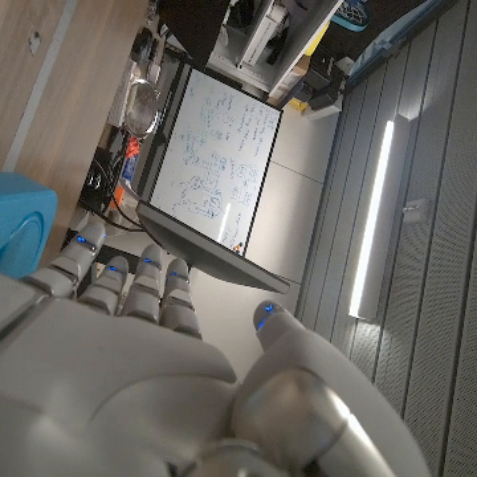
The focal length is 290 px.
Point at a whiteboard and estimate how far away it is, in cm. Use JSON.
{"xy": [210, 179], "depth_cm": 207.0}
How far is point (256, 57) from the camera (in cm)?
212.4
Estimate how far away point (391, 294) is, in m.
1.647
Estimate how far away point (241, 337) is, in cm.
233.6
